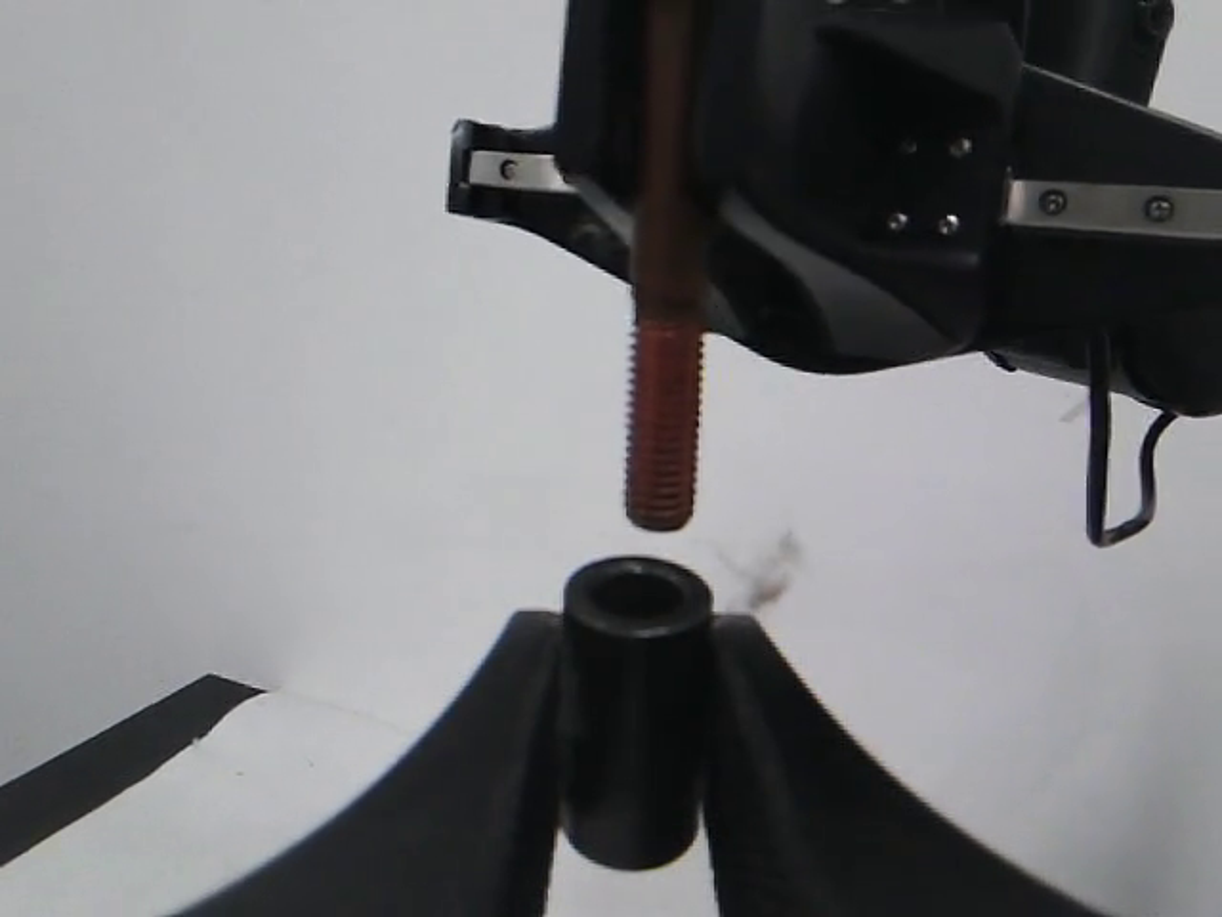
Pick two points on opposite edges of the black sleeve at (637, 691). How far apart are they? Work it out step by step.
Actual size ~ 3.5 cm
Opposite edges: (634, 870), (640, 557)
Apparent size = sqrt((640 - 634)**2 + (870 - 557)**2) = 313 px
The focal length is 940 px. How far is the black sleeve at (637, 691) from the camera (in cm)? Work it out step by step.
Distance from the camera = focal length * actual size / apparent size = 940 * 3.5 / 313 = 10.5 cm
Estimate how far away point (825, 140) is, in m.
0.123
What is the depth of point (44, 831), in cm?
62.0
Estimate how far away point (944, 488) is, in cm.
64.6
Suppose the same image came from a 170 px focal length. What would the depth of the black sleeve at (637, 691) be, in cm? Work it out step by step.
Distance from the camera = focal length * actual size / apparent size = 170 * 3.5 / 313 = 1.9 cm
